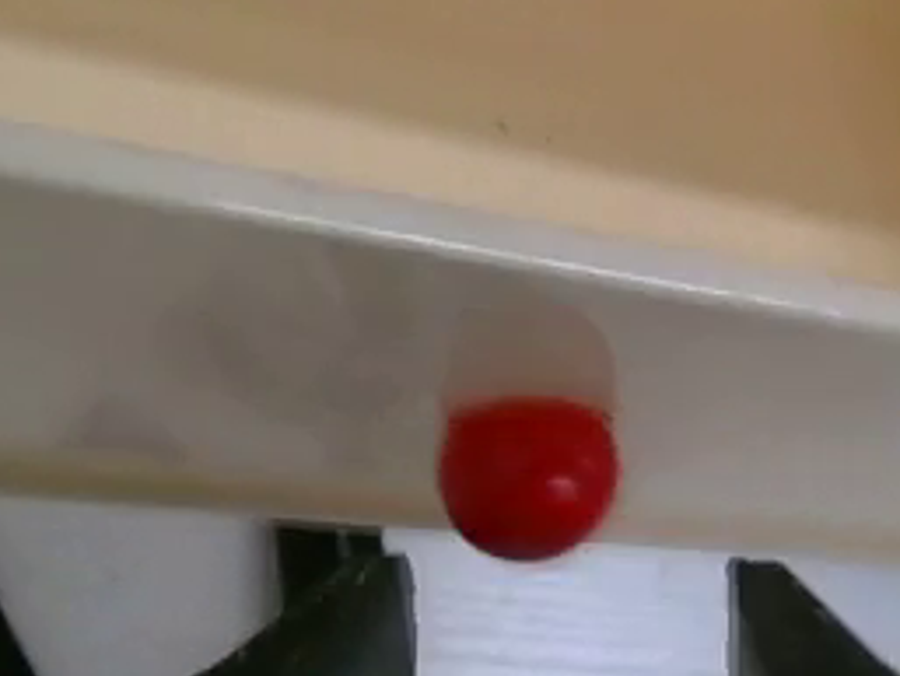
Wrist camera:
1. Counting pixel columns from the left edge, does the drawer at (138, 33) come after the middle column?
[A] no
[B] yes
A
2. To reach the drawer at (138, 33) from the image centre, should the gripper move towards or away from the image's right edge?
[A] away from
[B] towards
A
